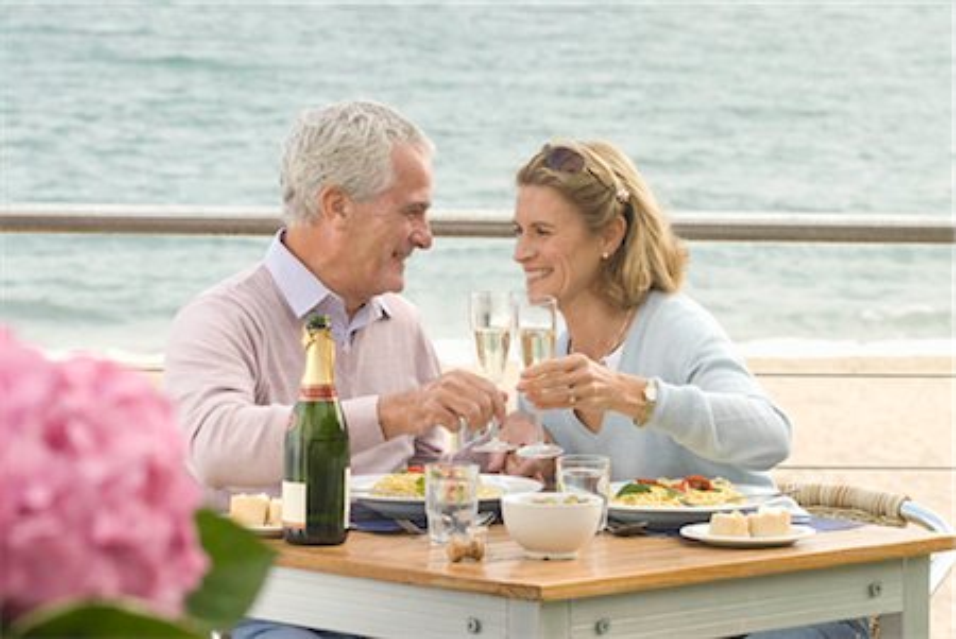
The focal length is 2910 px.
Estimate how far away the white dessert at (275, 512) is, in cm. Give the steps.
Endpoints: (275, 497), (274, 526)
True size ≈ 3.8 cm
Apparent size = √((275 − 274)² + (526 − 497)²) = 29 px
Distance = focal length × true size / apparent size = 2910 × 3.8 / 29 = 381.3 cm
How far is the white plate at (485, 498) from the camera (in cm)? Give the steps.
Endpoints: (351, 490), (539, 489)
True size ≈ 25.3 cm
Apparent size = √((539 − 351)² + (490 − 489)²) = 188 px
Distance = focal length × true size / apparent size = 2910 × 25.3 / 188 = 391.6 cm
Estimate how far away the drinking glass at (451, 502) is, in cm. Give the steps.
Endpoints: (447, 461), (445, 543)
True size ≈ 9.9 cm
Apparent size = √((447 − 445)² + (543 − 461)²) = 82 px
Distance = focal length × true size / apparent size = 2910 × 9.9 / 82 = 351.3 cm
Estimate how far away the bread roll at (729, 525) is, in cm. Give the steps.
Endpoints: (709, 524), (749, 524)
True size ≈ 5.1 cm
Apparent size = 749 − 709 = 40 px
Distance = focal length × true size / apparent size = 2910 × 5.1 / 40 = 371.0 cm
